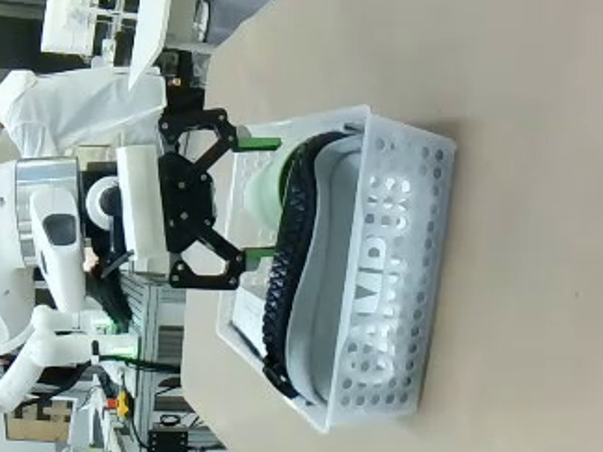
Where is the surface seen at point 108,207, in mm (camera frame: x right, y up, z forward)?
(-135, 14, 462)

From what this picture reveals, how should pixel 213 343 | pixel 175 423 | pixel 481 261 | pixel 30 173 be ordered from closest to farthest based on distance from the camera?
pixel 481 261
pixel 30 173
pixel 213 343
pixel 175 423

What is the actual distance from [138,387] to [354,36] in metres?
1.796

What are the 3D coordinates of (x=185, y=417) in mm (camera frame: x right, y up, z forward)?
(-438, -720, 2448)

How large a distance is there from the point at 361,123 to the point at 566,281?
0.174 meters

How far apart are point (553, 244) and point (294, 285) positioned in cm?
17.7

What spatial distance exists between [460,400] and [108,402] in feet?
7.731

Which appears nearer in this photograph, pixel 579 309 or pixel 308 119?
pixel 579 309

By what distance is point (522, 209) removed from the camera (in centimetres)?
37.9

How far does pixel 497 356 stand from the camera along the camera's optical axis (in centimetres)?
38.6

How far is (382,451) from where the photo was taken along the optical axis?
495 mm

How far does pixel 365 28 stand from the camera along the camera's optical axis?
589 millimetres

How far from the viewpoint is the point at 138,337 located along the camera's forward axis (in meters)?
2.268

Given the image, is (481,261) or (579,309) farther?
(481,261)

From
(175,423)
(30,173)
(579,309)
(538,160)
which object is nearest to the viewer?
(579,309)

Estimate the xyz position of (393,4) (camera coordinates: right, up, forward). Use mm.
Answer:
(78, 186, 544)

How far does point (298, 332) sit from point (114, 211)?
15.5cm

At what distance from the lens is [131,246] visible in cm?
44.2

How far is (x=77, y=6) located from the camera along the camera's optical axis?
4218 mm

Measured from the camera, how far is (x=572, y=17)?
1.140 feet

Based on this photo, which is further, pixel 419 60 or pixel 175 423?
pixel 175 423

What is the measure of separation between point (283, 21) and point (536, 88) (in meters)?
0.480

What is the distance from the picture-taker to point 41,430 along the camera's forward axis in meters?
2.683
